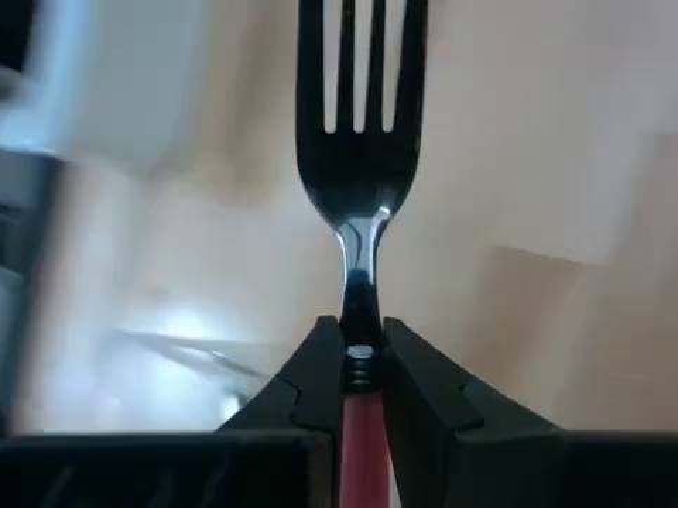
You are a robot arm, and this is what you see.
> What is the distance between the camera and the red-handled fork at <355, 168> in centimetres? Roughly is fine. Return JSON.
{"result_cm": 10}
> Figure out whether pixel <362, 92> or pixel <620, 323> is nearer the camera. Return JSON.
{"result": "pixel <362, 92>"}
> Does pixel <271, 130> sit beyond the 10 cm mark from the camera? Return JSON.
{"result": true}
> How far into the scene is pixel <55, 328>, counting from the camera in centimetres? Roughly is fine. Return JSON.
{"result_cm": 35}
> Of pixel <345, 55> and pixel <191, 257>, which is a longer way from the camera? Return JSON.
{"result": "pixel <191, 257>"}
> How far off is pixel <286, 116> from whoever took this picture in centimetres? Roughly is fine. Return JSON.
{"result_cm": 25}
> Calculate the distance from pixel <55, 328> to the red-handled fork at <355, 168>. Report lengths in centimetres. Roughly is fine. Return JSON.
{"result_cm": 35}
